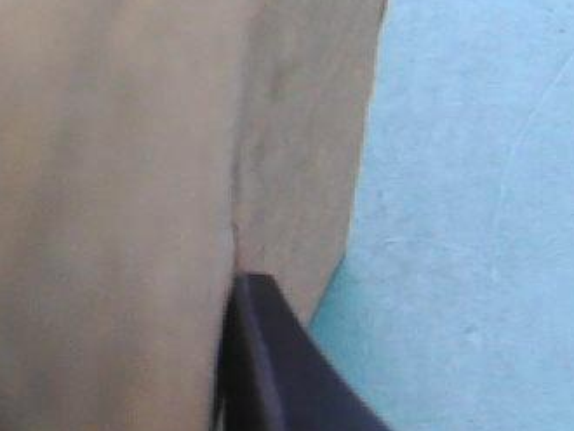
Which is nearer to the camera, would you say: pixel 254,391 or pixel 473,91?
Pixel 254,391.
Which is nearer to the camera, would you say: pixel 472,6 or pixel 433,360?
Pixel 433,360.
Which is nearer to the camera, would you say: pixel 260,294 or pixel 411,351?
Pixel 260,294.
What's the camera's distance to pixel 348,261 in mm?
214 millimeters.
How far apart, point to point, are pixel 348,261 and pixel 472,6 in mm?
85 millimeters.
